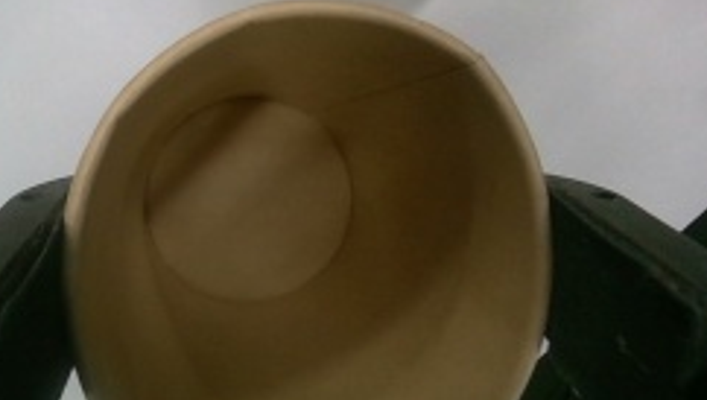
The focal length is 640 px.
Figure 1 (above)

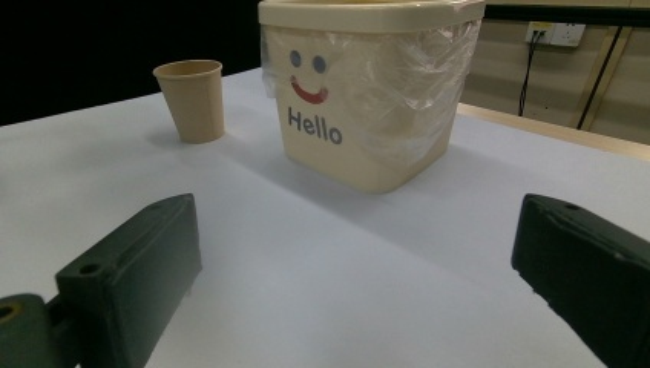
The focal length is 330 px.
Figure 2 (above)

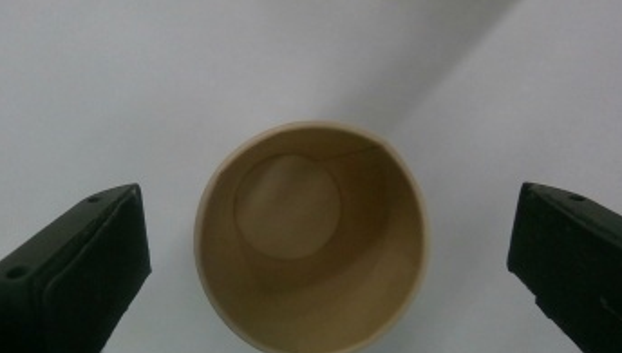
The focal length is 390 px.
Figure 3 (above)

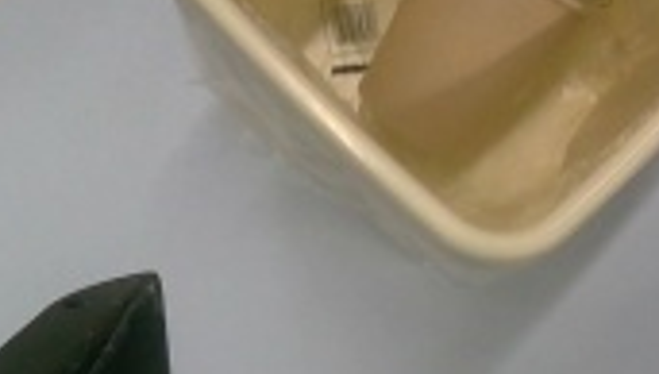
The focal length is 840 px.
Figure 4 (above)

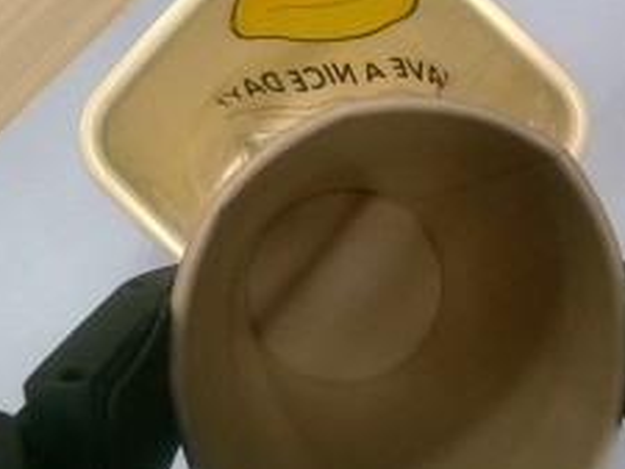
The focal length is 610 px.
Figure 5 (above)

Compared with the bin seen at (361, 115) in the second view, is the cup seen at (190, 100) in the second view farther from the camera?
Yes.
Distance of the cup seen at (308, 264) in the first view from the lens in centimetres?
15.2
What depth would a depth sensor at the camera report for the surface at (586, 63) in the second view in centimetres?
121.8
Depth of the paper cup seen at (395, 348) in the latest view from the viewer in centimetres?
15.4
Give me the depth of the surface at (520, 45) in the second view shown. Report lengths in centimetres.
131.7
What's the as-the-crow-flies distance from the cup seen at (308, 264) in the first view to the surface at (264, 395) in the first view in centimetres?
5.4
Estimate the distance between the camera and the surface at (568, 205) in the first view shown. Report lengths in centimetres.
8.7
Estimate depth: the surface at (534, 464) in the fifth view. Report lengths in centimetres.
8.4
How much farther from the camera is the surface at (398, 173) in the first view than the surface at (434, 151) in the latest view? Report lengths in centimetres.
2.5
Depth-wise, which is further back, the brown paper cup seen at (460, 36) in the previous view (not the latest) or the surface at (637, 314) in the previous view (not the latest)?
surface at (637, 314) in the previous view (not the latest)
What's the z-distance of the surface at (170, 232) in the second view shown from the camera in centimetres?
7.3
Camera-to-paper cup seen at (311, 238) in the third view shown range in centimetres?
20.1
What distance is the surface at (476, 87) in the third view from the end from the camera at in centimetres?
21.3
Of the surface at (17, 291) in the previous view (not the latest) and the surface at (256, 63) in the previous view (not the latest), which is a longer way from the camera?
surface at (17, 291) in the previous view (not the latest)
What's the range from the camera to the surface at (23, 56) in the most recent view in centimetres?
40.8
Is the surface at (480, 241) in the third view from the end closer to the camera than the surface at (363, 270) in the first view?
No.
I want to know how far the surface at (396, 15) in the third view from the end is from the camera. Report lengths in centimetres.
20.4
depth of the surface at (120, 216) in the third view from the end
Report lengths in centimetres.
7.8
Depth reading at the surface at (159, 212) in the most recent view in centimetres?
23.9
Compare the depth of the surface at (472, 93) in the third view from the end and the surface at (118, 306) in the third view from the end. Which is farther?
surface at (472, 93) in the third view from the end
